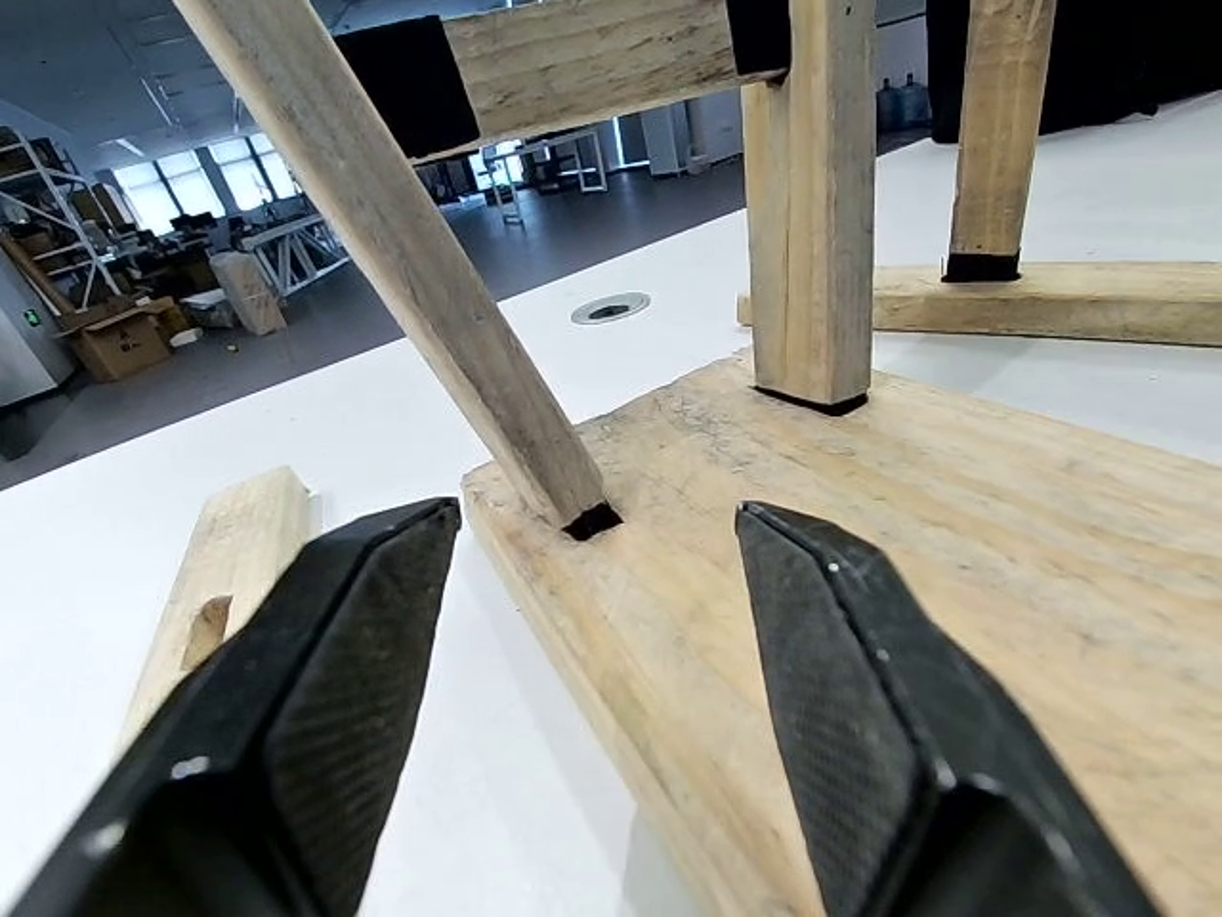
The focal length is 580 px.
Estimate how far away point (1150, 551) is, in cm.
12.1
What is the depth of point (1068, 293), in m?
0.246
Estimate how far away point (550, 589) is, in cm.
14.5
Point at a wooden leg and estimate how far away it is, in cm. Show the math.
Location: (808, 123)
Endpoints: (749, 203), (873, 203)
Apparent span = 873 - 749 = 124 px
Real span ≈ 3.8 cm
Distance = focal length * real span / apparent span = 580 * 3.8 / 124 = 17.8 cm
